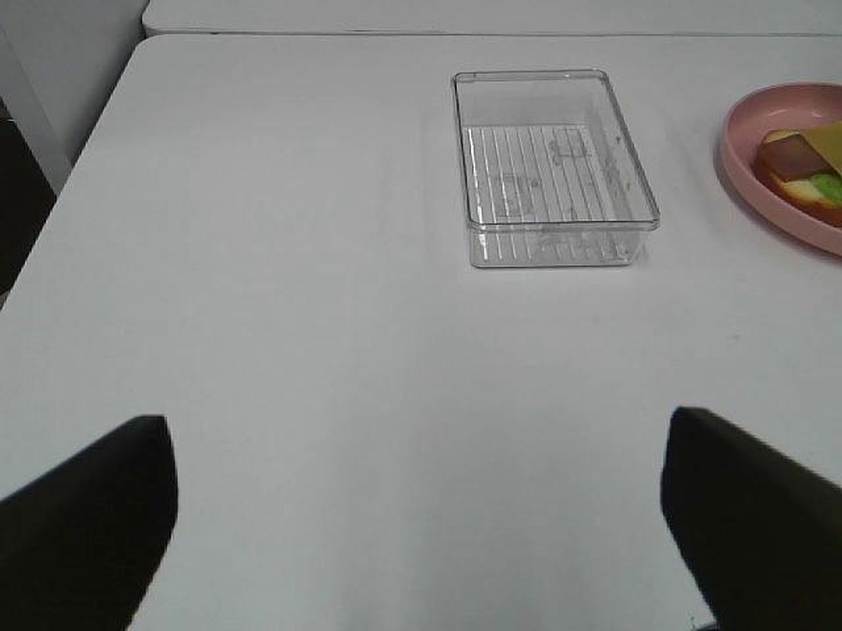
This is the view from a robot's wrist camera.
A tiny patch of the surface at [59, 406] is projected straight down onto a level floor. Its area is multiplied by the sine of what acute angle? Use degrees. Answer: 90
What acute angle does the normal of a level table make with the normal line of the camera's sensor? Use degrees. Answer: 38
